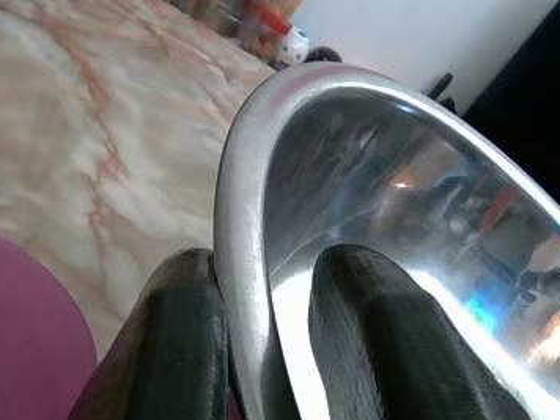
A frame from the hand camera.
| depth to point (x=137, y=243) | 34.3 cm |
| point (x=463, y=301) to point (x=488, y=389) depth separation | 13.1 cm |
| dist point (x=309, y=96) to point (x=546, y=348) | 11.9 cm |
